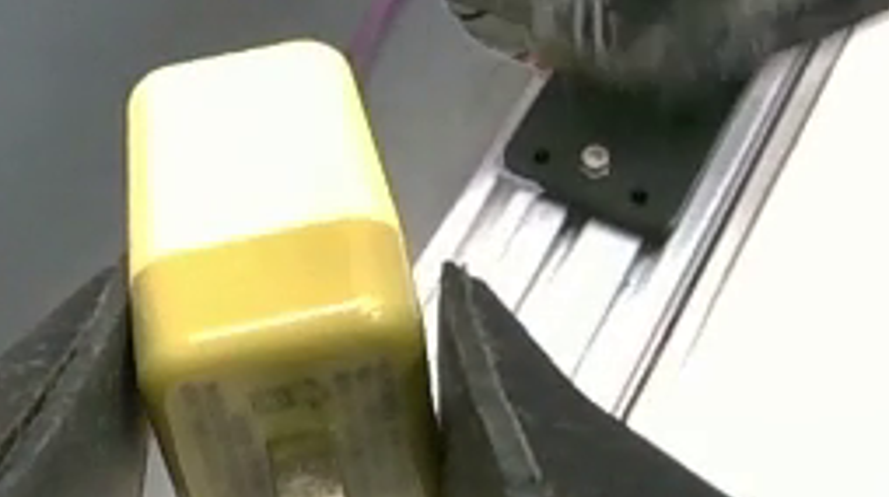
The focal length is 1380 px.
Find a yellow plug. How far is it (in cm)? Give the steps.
Pixel: (271, 292)
Edges: (140, 385), (421, 329)
Span in pixels = sqrt((421 - 140)^2 + (385 - 329)^2) = 287 px
Physical span ≈ 2.6 cm
Distance = focal length * physical span / span in pixels = 1380 * 2.6 / 287 = 12.5 cm
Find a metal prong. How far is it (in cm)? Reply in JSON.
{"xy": [309, 495], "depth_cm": 13.0}
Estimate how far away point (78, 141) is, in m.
0.579
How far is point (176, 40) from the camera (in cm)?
60.4
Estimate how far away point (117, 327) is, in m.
0.125
